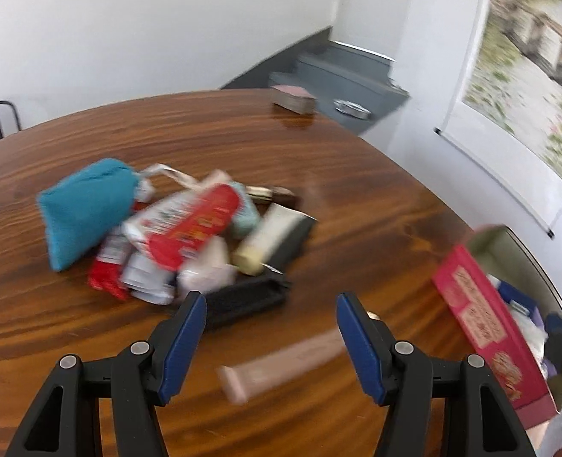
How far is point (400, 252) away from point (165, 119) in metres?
0.478

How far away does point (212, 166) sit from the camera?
13.79 inches

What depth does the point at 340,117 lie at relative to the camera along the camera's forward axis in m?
1.252

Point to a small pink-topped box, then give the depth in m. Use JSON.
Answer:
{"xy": [294, 97], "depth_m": 0.566}

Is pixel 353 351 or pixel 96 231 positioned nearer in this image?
pixel 353 351

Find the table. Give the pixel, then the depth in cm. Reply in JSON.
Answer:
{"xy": [359, 217], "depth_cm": 32.6}

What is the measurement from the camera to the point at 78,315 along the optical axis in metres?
0.163

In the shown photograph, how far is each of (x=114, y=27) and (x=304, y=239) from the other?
1.780 m

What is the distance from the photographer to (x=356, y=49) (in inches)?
60.71

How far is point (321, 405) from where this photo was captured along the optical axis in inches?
6.21

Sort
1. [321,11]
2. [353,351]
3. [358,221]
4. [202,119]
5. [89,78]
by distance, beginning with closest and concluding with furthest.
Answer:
[353,351] → [358,221] → [202,119] → [89,78] → [321,11]

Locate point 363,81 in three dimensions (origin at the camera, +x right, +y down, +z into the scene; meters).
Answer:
(0.487, -0.845, 1.295)

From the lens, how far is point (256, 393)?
158mm

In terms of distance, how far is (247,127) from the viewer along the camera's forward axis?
473 mm

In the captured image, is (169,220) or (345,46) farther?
(345,46)

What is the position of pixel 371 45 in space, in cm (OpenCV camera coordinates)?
(64.9, -126.9, 143.4)

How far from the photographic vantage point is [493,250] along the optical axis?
1.043ft

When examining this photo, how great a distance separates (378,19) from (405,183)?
1.677m

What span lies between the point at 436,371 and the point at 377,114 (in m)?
1.465
